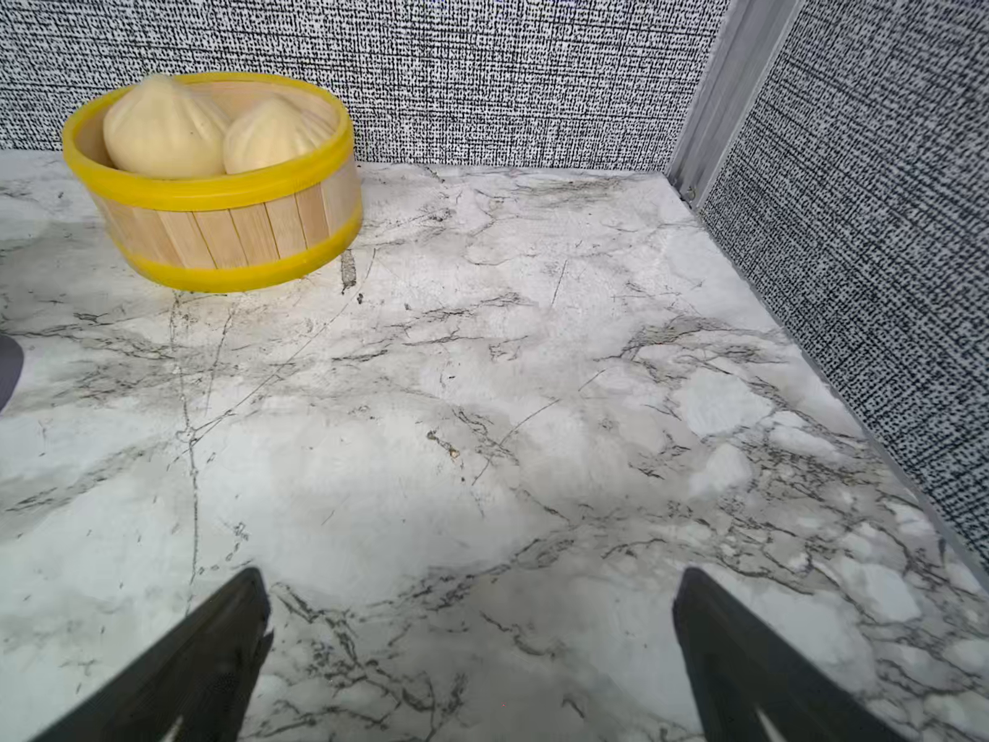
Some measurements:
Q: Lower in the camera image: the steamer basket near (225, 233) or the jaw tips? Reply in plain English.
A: In the camera image, the jaw tips appear lower than the steamer basket near (225, 233).
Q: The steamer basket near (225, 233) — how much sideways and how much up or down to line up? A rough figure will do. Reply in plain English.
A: In the plane normal to the approach direction, the tool must move to align with the steamer basket by 6 inches to the left and 2 inches up.
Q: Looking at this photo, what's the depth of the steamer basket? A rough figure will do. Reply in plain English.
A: The range from the camera to the steamer basket is 9 inches.
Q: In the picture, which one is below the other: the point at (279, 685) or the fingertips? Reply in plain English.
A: In the picture, the point at (279, 685) is below the fingertips.
